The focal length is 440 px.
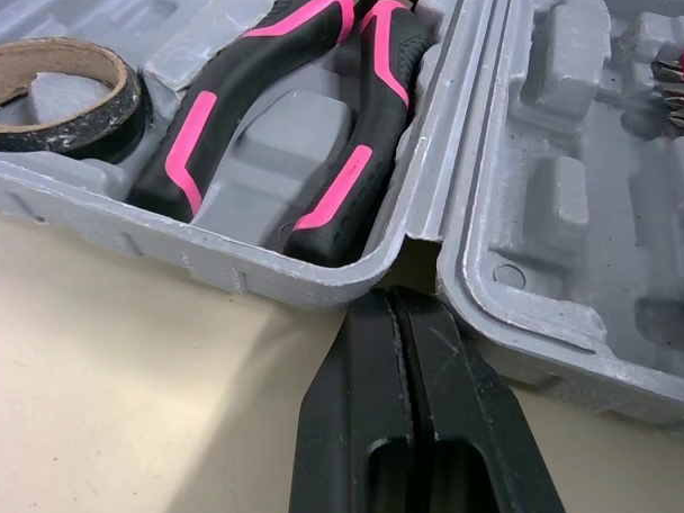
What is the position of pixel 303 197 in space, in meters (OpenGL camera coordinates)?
(-0.009, 0.014, -0.107)

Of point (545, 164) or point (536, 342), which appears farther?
point (545, 164)

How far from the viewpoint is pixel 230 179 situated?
109 millimetres

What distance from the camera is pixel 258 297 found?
10.0 centimetres

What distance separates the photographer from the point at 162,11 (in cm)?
14.9

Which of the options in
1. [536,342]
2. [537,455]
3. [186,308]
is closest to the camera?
[537,455]

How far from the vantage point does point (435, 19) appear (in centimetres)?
14.1

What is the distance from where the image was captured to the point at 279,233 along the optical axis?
10.1cm

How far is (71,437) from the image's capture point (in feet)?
0.271

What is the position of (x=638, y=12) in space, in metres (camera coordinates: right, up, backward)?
(0.120, 0.099, -0.176)

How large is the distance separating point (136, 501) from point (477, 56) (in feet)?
0.447

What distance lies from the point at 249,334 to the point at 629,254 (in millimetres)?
91

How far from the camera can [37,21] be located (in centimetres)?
12.3

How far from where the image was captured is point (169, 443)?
0.273 feet

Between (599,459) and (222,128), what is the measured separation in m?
0.106

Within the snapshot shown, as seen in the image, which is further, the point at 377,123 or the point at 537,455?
the point at 377,123

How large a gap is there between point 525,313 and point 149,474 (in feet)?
0.246

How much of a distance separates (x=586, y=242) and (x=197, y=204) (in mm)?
92

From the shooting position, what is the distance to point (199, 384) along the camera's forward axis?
0.294 ft

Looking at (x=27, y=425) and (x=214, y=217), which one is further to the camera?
(x=214, y=217)

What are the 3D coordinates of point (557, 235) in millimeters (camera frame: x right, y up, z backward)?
(50, 5, -102)

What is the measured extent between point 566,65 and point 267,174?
0.097 meters

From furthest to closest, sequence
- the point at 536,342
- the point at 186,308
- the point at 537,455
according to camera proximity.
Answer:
1. the point at 186,308
2. the point at 536,342
3. the point at 537,455
